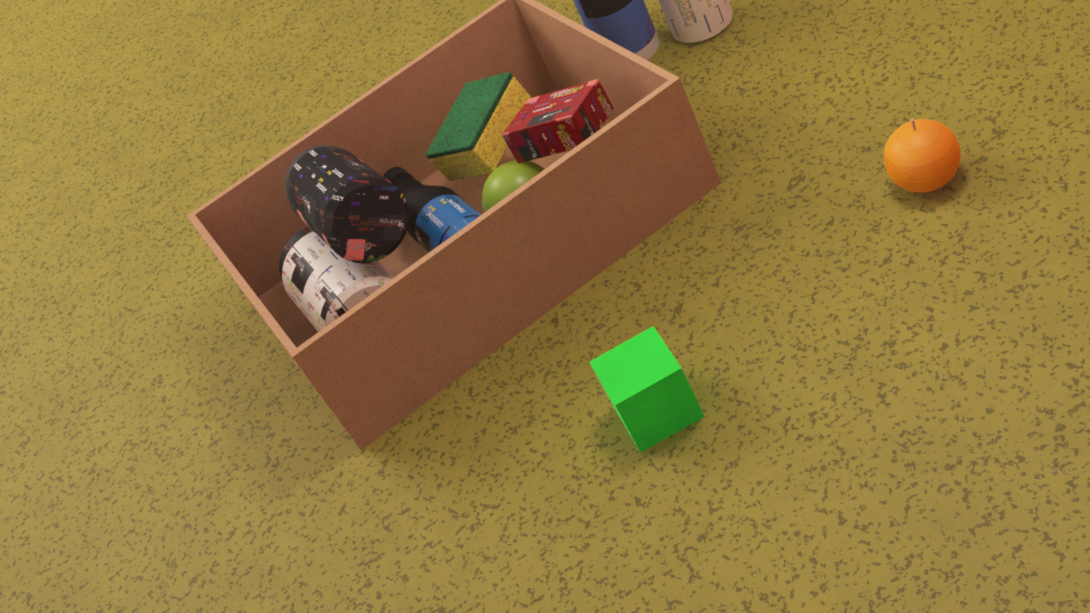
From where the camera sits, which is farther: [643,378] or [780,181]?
[780,181]

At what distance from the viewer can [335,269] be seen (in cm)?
122.1

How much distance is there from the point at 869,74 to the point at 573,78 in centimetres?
29.9

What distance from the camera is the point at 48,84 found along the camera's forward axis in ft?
6.615

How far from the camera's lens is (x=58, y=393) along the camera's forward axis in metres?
1.416

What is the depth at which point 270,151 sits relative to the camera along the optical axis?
5.279ft

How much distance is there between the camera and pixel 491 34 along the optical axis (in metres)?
1.394

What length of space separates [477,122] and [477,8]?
0.431 metres

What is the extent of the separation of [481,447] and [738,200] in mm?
320

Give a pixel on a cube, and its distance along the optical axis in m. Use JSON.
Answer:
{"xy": [647, 388], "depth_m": 1.010}

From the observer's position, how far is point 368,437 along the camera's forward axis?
116.7 centimetres

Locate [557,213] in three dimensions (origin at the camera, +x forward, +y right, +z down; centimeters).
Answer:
(116.3, 1.0, -7.9)

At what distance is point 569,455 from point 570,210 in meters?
0.221

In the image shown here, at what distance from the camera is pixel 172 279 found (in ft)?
4.885

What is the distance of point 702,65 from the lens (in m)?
1.384

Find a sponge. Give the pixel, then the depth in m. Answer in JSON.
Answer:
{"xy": [477, 127], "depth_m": 1.270}

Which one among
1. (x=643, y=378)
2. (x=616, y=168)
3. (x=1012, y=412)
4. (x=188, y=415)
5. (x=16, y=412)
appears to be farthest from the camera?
(x=16, y=412)

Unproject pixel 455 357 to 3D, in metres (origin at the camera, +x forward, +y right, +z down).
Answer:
(1.176, -0.077, 0.043)

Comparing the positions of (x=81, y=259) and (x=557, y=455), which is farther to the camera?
(x=81, y=259)
